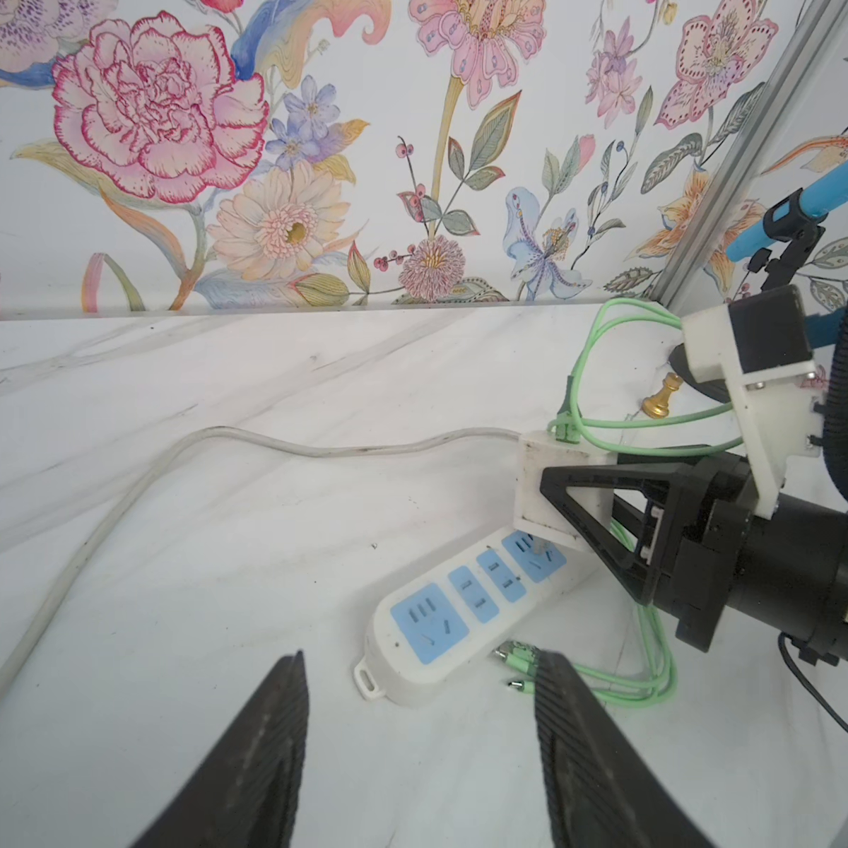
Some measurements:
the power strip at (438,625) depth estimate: 25.8 centimeters.
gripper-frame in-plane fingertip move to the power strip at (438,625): Right by 0.7 centimeters and down by 12.5 centimeters.
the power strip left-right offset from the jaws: Right by 0.7 centimeters.
